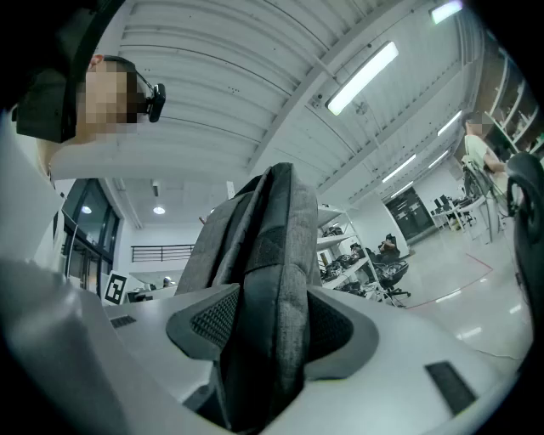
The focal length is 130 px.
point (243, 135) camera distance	146.8 centimetres
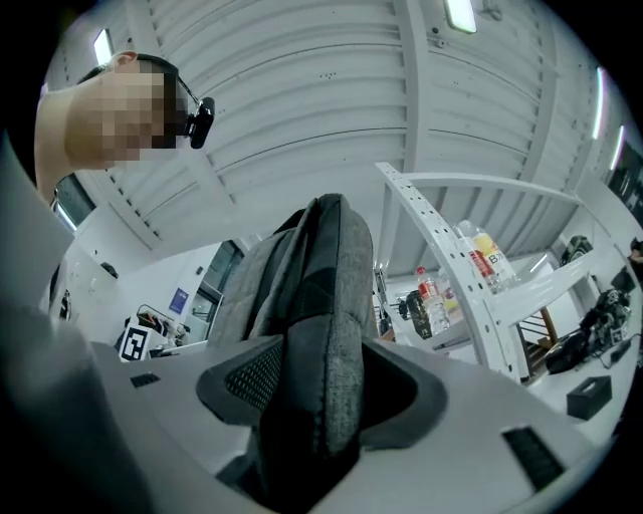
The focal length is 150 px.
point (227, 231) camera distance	161.5 centimetres
